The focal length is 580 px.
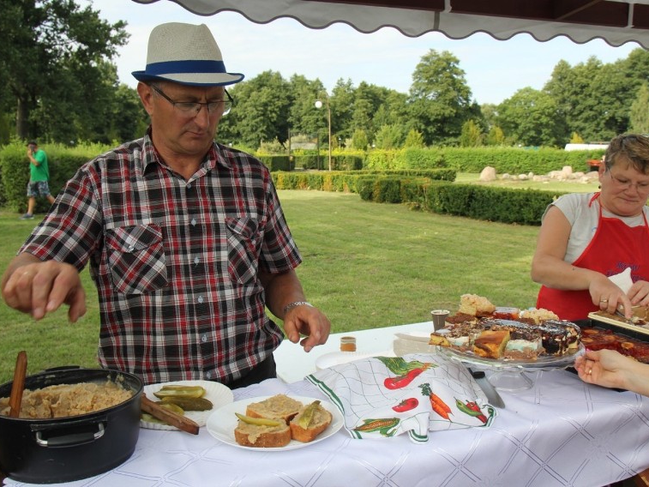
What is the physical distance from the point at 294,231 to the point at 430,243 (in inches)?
123

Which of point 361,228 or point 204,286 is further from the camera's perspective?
point 361,228

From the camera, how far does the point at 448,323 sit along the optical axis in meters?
1.97

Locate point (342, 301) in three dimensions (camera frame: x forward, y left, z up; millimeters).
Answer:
(7567, -236, -755)

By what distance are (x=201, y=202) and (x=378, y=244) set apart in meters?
9.85

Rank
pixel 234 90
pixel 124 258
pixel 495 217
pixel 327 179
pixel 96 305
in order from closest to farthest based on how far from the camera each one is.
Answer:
pixel 124 258, pixel 96 305, pixel 495 217, pixel 327 179, pixel 234 90

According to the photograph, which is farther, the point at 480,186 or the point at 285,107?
the point at 285,107

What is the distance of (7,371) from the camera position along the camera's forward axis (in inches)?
200

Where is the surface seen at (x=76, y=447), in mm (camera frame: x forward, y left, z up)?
(1166, 492, -404)

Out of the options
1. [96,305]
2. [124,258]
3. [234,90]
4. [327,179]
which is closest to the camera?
[124,258]

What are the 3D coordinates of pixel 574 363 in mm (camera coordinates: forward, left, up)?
(1733, -756, -361)

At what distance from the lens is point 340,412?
1534 millimetres

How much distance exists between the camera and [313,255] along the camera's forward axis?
10.6 metres

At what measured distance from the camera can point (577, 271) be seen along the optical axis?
2484 millimetres

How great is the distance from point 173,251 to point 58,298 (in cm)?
68

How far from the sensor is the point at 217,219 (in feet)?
6.78

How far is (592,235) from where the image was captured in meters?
2.68

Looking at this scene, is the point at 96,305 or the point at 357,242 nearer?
the point at 96,305

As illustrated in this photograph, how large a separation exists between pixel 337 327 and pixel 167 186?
464 centimetres

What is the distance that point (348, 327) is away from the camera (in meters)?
6.47

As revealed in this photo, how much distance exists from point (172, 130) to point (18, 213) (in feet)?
49.9

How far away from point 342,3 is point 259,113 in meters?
53.0

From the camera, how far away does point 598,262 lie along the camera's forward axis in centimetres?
267
